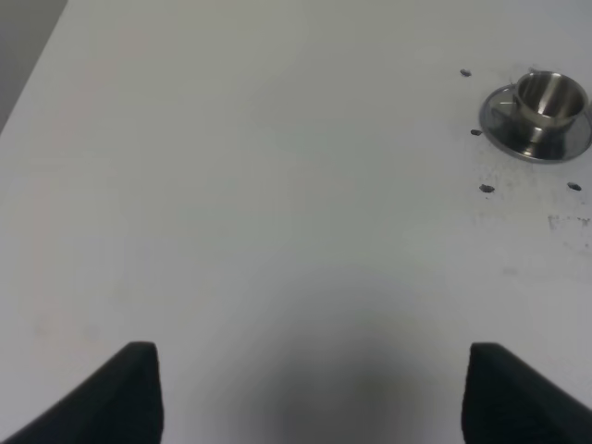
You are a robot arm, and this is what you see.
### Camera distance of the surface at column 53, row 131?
19.3 in.

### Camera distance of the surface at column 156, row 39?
22.1 in.

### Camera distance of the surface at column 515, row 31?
22.6 in.

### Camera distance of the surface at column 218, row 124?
19.6 in.

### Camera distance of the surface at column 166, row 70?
21.1 in.

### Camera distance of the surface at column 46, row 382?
14.5 in.

